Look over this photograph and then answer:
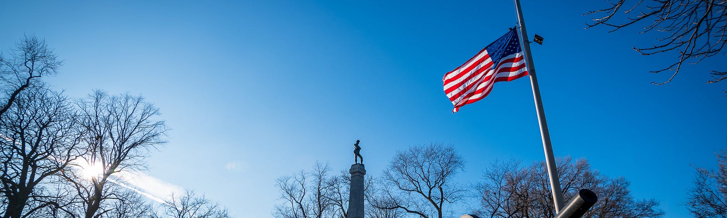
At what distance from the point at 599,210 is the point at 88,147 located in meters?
27.5

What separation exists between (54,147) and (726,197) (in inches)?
1143

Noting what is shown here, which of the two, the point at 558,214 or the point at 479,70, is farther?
the point at 479,70

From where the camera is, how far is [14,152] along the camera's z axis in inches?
543

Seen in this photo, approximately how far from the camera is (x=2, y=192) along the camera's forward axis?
40.1 feet

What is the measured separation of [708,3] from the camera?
170 inches

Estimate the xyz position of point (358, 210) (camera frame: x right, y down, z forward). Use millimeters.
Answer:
(-229, 4879, 18234)

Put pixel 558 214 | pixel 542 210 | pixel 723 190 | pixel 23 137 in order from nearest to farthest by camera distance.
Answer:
pixel 558 214
pixel 23 137
pixel 723 190
pixel 542 210

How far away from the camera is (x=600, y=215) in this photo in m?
21.2

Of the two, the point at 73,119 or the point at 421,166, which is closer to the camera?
the point at 73,119

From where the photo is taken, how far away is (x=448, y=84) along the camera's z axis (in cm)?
1025

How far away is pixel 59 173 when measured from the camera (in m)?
15.3

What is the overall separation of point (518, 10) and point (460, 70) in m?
2.15

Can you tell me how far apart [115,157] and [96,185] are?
7.54 ft

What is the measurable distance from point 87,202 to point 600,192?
91.5 feet

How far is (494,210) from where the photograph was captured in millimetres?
22719

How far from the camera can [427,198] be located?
26.4 m

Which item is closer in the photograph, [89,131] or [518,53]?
[518,53]

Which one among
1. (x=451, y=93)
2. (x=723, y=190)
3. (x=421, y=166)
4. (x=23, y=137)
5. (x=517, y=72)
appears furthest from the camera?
(x=421, y=166)

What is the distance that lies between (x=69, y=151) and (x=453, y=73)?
16346mm

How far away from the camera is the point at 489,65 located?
358 inches

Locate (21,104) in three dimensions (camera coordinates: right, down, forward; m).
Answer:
(-12.48, -0.16, 13.84)

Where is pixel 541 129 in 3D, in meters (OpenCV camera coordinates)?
(3.36, 0.39, 7.14)
